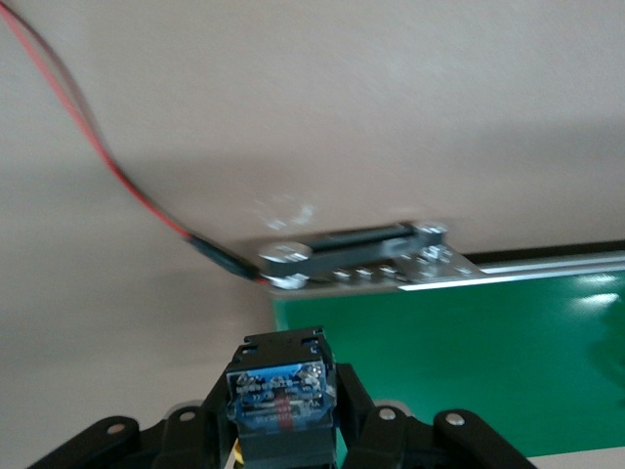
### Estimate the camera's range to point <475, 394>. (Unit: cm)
26.1

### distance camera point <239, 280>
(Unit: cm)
29.4

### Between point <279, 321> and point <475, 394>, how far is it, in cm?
14.7

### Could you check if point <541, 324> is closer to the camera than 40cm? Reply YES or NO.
YES

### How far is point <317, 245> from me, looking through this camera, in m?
0.243

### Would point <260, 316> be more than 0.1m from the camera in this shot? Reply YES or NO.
YES

